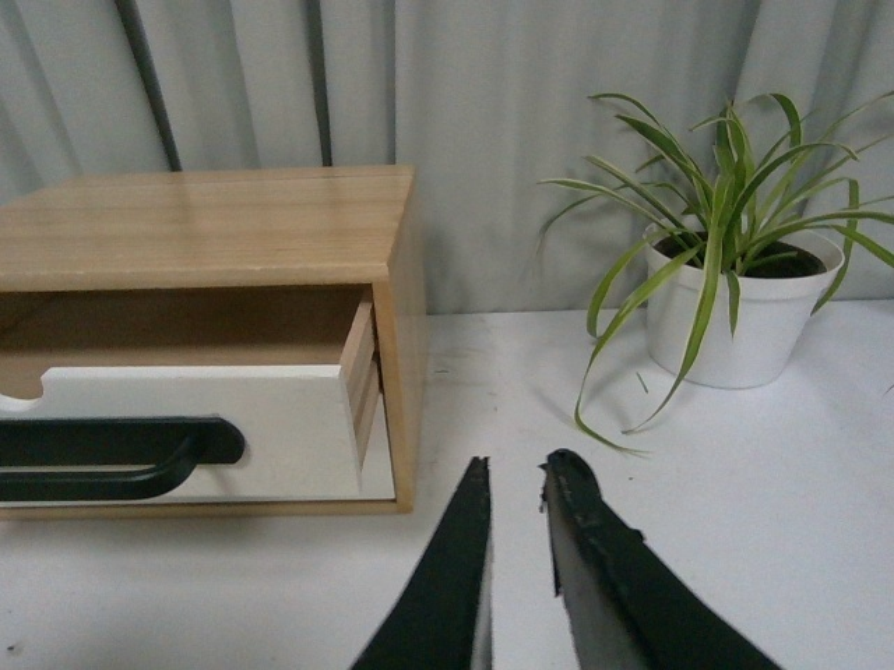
If I wanted my jaws lined up with the drawer at (287, 426), how far would I slide sideways, in inches? Roughly is fine. Return JSON. Count right as positive.
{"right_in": -3}
How far should the end effector advance along its axis to be level with the drawer at (287, 426), in inches? Roughly is fine. Return JSON.
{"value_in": 5}
